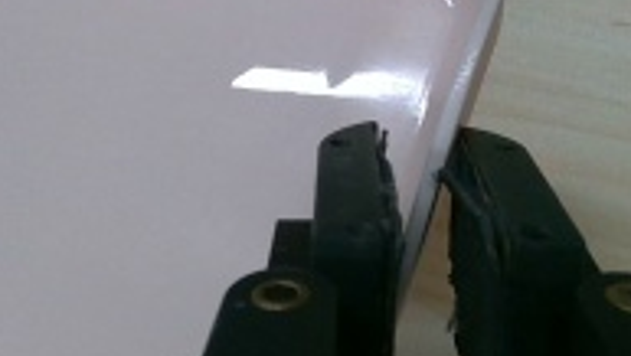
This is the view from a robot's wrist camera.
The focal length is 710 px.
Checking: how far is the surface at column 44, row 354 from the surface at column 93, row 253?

Approx. 0.026 m

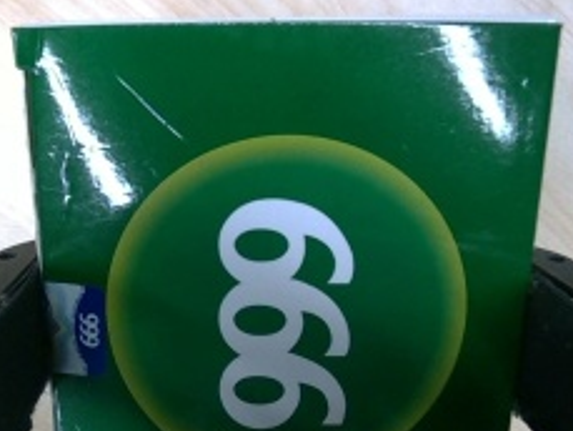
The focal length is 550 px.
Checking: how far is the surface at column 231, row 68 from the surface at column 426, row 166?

Approx. 0.030 m

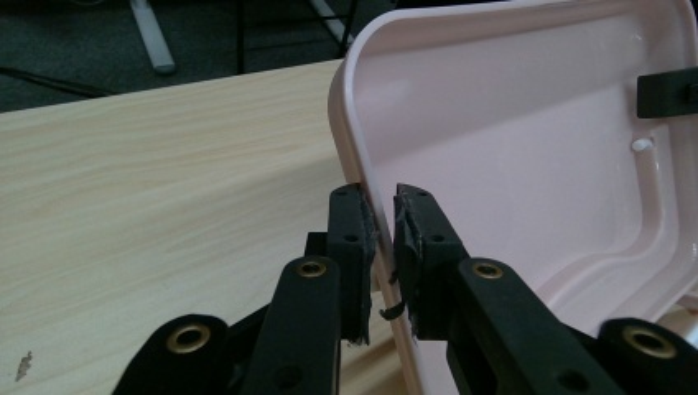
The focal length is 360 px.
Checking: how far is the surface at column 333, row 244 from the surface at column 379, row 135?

Approx. 0.089 m

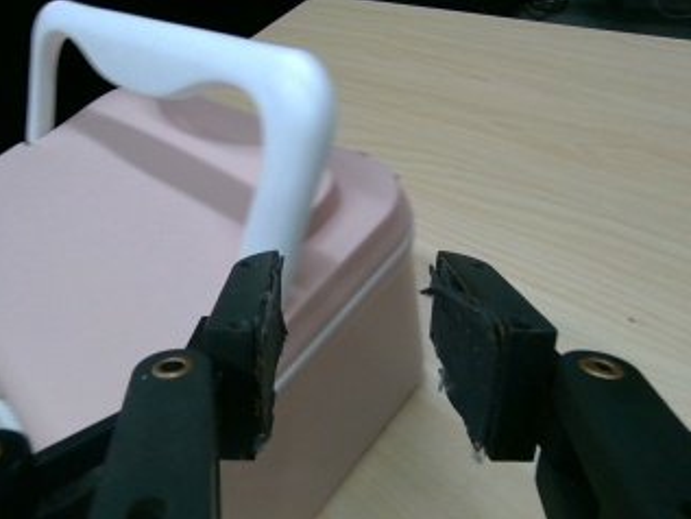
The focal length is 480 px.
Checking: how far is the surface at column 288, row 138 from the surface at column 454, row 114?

Approx. 0.335 m

